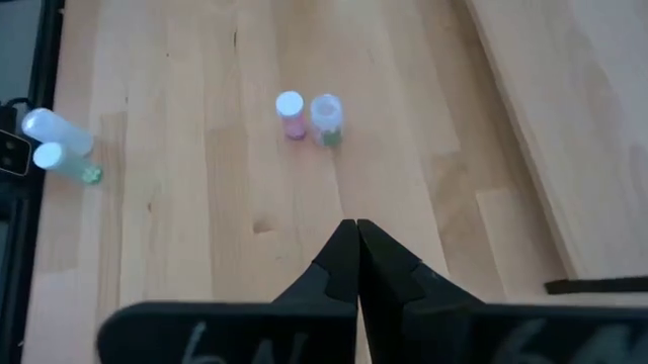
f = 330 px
Check whether the pink bottle at (291,113) lies right of the TCP. Reply YES or NO.
NO
